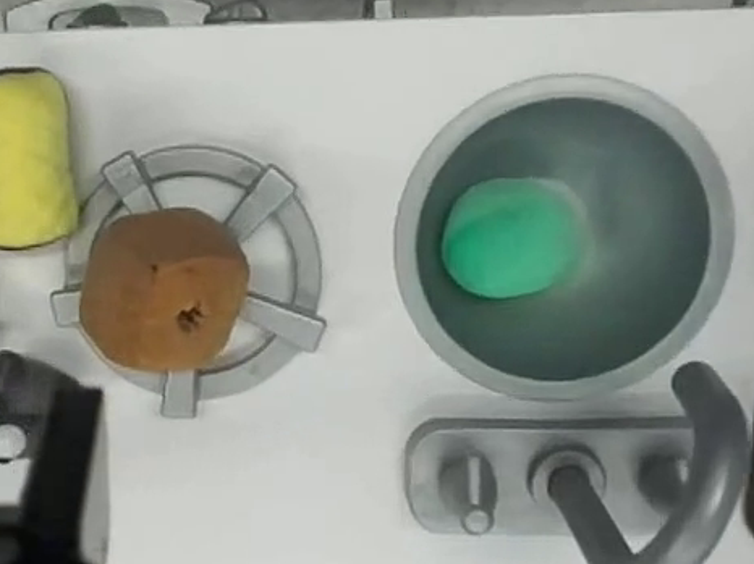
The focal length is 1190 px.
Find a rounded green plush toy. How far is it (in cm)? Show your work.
Pixel: (510, 236)
Endpoints: (440, 239), (583, 239)
Span in pixels = 583 - 440 = 143 px
Actual span ≈ 7.1 cm
Distance = focal length * actual span / span in pixels = 1190 * 7.1 / 143 = 59.1 cm
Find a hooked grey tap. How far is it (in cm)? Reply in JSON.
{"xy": [706, 522], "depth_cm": 39.0}
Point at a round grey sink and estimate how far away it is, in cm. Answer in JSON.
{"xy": [652, 251], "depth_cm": 59.7}
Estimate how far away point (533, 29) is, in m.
0.579
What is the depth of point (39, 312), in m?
0.631
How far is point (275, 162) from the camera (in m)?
0.604
